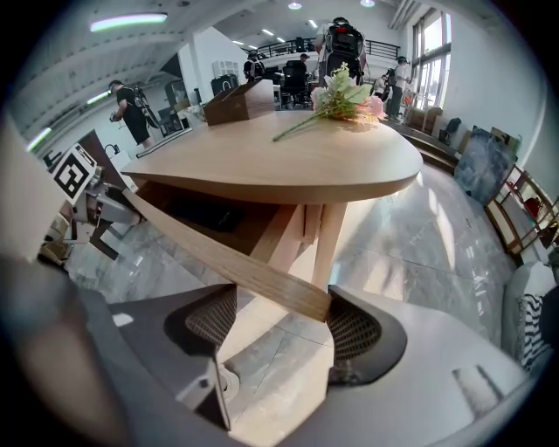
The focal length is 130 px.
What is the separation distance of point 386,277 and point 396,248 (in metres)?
0.16

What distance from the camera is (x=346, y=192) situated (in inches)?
2.96

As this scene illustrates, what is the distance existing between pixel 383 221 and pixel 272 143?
70.8cm

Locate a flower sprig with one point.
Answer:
(345, 97)

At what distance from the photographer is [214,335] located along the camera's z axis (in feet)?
0.23

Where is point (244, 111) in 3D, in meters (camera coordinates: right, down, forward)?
(-0.101, -0.302, 0.292)

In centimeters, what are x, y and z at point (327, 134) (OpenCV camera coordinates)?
(6.0, -11.0, 14.4)

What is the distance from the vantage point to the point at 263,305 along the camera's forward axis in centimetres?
40.4

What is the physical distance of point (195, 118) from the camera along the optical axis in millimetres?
2316

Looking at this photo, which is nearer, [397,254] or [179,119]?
[397,254]

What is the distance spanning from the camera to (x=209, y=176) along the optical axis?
94 mm

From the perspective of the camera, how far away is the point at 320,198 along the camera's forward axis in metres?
0.08

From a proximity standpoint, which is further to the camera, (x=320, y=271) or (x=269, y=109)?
(x=269, y=109)

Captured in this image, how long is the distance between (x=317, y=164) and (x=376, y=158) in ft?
0.20

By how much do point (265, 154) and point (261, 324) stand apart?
0.47 m

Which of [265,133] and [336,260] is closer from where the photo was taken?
[265,133]

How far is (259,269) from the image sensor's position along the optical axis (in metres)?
0.09

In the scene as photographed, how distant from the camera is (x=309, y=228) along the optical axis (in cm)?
16.5
